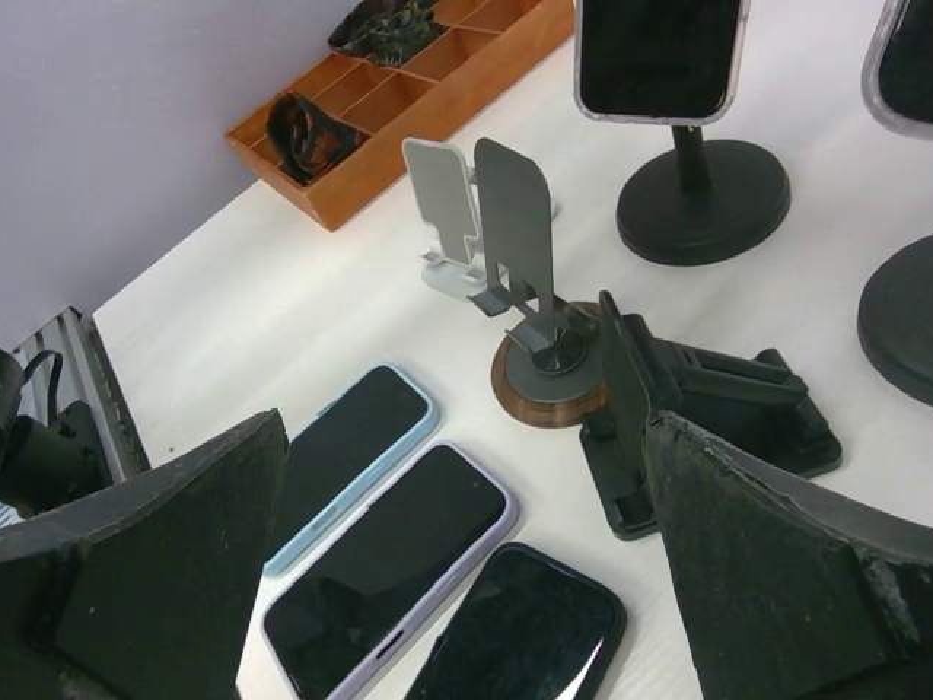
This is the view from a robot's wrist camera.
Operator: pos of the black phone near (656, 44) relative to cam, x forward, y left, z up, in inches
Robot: (11.2, -3.3, 5.5)
